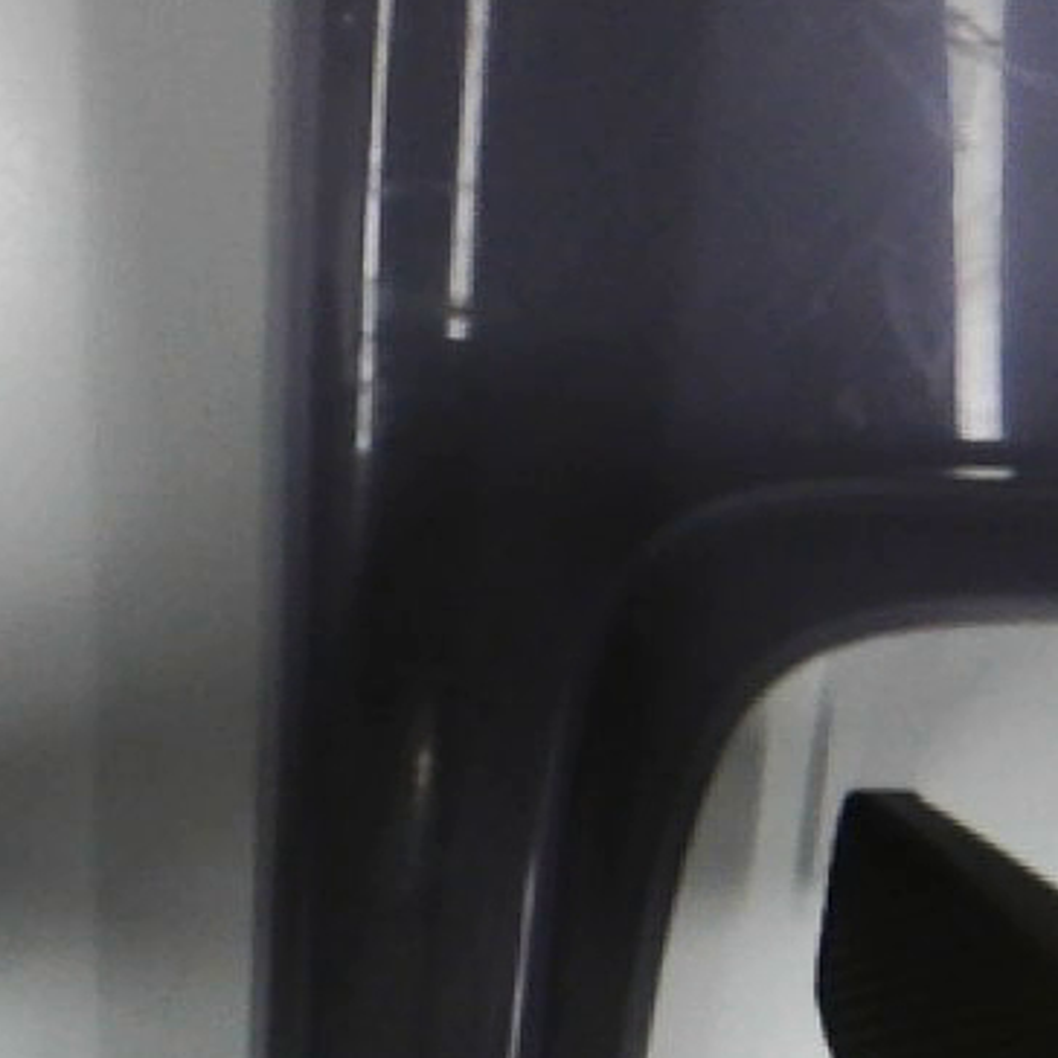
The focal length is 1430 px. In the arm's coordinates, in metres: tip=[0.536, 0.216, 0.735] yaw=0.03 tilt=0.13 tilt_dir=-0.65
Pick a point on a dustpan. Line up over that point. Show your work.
Dustpan: pixel (669, 213)
Where the gripper would land: (332, 839)
Gap right in the image ≈ 0.026 m
Gap up in the image ≈ 0.054 m
Image right, in the arm's axes = (cos(yaw), sin(yaw)) = (cos(0.03), sin(0.03)) = (1.000, 0.030)
Image up, in the arm's axes = (-sin(yaw), cos(yaw)) = (-0.030, 1.000)
Move = gap right × image right + gap up × image up = 0.026 × (1.000, 0.030) + 0.054 × (-0.030, 1.000) = (0.024, 0.055) m
Target = tip + move = (0.536, 0.216) + (0.024, 0.055) = (0.560, 0.271) m
Distance to move = √(0.024² + 0.055²) = 0.060 m
Already lined up (within 0.02 m)? 0.060 ≥ 0.02, so no
